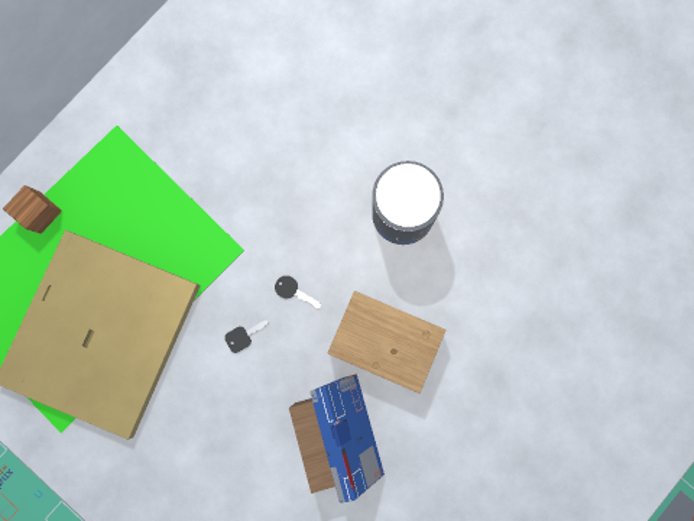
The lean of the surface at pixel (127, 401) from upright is 90 deg.
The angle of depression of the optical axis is 83 deg.
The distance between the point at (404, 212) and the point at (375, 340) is 150 mm.
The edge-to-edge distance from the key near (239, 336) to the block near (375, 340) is 79 mm.
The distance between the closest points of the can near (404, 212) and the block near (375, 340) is 71 mm.
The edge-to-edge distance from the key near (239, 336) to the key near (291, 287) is 31 mm.
